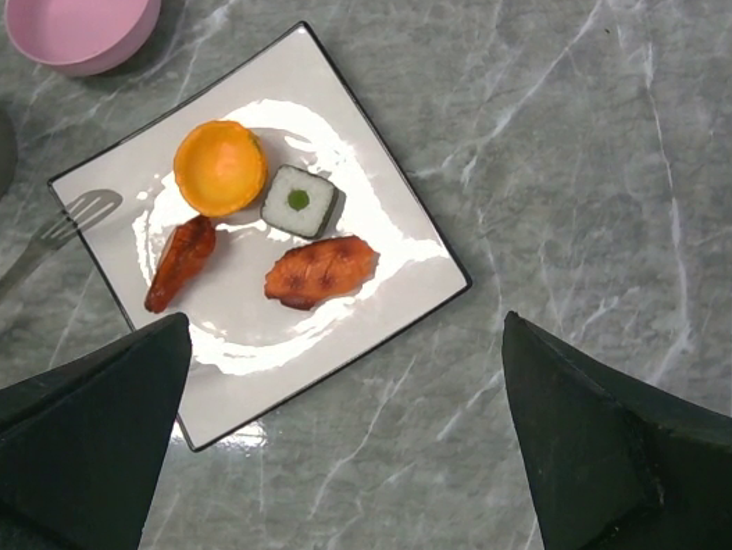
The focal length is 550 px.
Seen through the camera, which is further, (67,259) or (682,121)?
(67,259)

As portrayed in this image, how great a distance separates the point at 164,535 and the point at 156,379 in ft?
1.038

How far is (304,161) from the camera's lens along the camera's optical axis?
0.374 meters

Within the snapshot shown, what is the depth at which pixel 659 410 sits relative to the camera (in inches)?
3.28

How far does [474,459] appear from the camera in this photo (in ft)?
1.219

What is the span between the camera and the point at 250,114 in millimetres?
376

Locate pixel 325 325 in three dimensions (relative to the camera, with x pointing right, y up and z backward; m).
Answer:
(-0.027, -0.034, -0.366)

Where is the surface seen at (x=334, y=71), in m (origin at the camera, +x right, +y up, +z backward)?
(-0.022, 0.139, -0.369)

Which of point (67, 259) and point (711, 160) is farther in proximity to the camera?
point (67, 259)

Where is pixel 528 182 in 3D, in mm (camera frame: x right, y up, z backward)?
(112, 64, -376)

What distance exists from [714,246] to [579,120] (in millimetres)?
124

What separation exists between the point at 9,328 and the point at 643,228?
1.507 feet

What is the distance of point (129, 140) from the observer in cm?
37.9

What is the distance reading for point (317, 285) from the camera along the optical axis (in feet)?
1.169

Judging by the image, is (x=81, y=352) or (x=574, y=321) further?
(x=81, y=352)

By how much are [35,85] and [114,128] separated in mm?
74

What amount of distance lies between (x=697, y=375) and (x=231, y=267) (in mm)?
322

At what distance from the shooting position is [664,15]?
14.74 inches

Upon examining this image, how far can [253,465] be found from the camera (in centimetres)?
38.2

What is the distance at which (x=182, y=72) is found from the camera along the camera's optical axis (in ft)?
1.305

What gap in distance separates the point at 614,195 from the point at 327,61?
8.54 inches
